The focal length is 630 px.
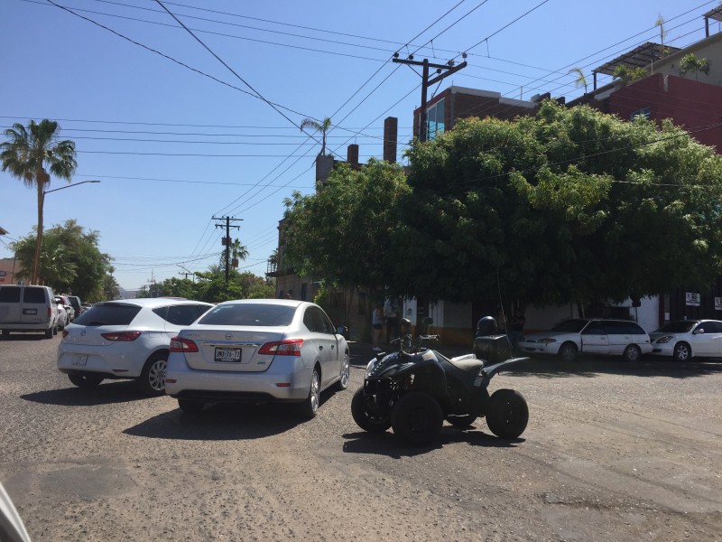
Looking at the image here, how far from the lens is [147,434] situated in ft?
23.7

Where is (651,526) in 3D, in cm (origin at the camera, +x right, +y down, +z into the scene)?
(217, 191, 468)

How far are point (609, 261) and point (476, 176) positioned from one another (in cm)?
521

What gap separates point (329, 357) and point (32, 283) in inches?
1524

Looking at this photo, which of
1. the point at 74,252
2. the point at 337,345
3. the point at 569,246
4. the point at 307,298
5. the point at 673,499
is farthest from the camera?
the point at 74,252

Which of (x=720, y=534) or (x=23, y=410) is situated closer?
(x=720, y=534)

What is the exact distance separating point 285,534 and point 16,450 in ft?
11.8

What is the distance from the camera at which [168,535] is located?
4273mm

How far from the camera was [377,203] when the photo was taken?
79.9 feet

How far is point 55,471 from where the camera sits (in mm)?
5617

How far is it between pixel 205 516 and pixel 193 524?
0.56 feet

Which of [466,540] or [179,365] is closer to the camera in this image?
[466,540]

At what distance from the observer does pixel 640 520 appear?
4.79m

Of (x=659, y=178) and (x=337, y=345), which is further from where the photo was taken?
(x=659, y=178)

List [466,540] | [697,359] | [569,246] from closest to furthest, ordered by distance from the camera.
[466,540]
[569,246]
[697,359]

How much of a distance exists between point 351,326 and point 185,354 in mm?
28979

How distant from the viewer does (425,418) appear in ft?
22.6

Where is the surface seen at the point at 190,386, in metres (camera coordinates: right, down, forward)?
(-2.10, 1.42, 7.71)

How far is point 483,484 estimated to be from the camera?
18.3ft

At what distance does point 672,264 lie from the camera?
67.0ft

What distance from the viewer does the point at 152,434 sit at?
7281 millimetres

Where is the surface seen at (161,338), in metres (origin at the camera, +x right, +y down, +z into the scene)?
(-3.16, 1.07, 9.94)

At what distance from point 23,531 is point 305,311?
7.17m
